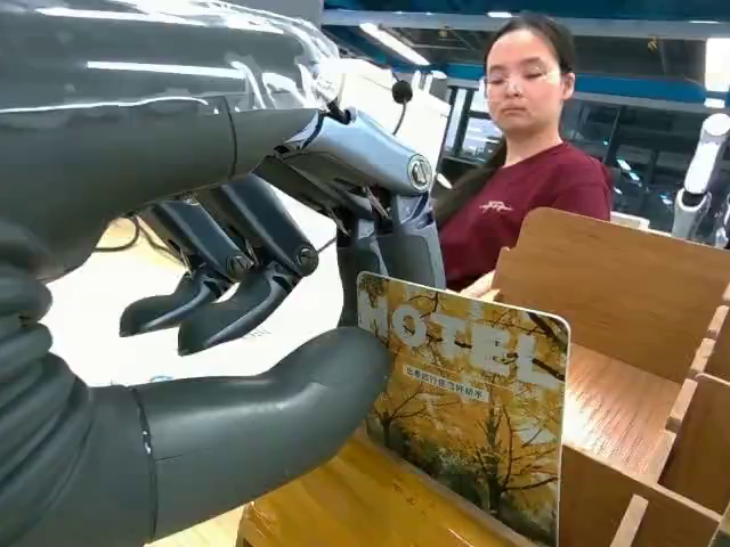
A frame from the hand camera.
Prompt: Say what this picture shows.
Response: A dark robotic hand holds a card with a picture of autumn trees beside a wooden organizer while a person looks on.

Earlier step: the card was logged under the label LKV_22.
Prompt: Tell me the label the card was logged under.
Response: LKV_22

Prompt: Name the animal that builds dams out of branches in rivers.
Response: The beaver

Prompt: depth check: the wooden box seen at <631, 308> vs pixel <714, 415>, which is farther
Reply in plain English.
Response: The wooden box seen at <631, 308> is deeper.

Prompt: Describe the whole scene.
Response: A dark grey robotic hand fills the left side, gripping a card printed with yellow trees and the word HOTEL. To the right is a wooden organizer with compartments, and behind it a person in a maroon shirt and clear glasses looks down. The background is a large indoor space with bright ceiling lights and dark windows.

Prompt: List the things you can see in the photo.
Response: A robotic hand, a card, a wooden organizer, a table and a person wearing clear glasses are in view.

